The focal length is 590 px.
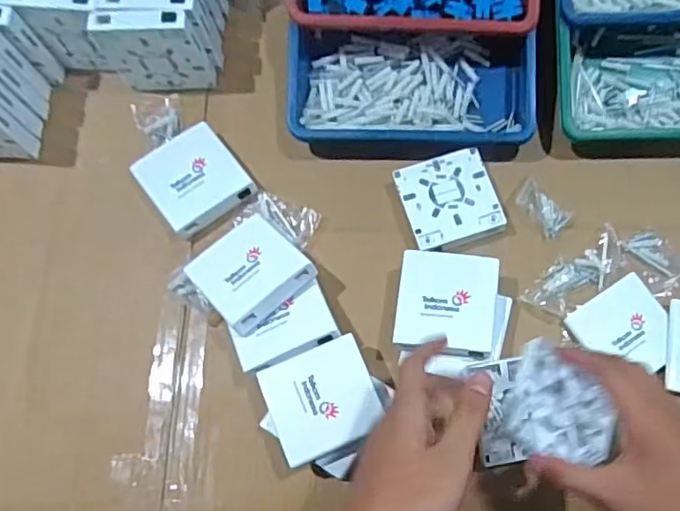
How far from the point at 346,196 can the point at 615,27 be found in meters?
0.319

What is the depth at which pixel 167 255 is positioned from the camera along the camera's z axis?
1.973 feet

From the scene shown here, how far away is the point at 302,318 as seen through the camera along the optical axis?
52.1 cm

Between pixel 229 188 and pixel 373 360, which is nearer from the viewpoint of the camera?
pixel 373 360

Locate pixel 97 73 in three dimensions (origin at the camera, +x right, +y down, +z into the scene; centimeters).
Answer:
(-24.5, -18.6, 69.8)

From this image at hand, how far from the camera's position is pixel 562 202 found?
0.561 meters

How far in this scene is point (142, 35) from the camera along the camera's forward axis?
0.607 metres

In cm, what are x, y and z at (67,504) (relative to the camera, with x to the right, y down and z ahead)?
(-22.5, 21.3, 53.1)

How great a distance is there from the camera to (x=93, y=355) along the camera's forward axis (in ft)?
1.908

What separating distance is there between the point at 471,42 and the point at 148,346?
43.1cm

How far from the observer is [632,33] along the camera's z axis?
57.3cm

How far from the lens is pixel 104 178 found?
0.650 meters

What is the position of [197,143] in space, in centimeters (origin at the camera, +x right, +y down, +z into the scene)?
(-13.0, -10.4, 61.3)

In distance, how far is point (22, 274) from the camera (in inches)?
24.45

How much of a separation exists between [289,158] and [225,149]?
6.0 cm

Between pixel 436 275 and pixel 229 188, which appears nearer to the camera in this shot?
pixel 436 275

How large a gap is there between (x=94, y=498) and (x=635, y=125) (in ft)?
1.986

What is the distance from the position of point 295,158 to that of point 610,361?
369 mm

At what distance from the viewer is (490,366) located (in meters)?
0.477

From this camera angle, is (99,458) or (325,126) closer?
(99,458)
